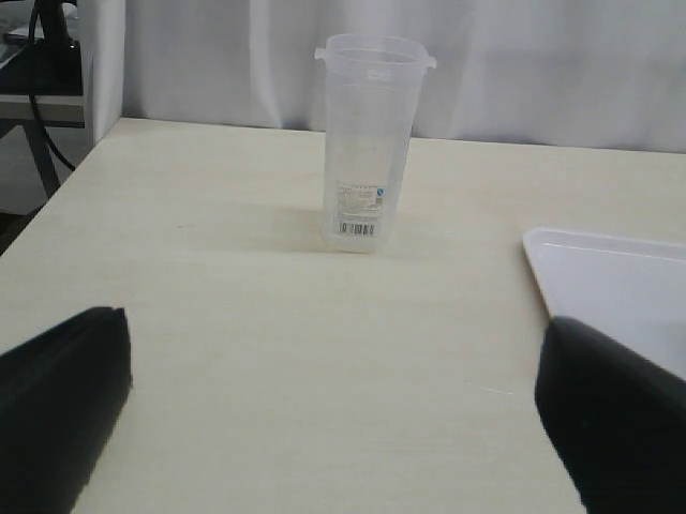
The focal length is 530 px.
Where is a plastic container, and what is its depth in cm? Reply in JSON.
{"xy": [375, 74], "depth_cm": 37.2}
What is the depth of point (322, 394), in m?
0.333
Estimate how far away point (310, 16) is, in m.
0.600
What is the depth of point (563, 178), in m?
0.618
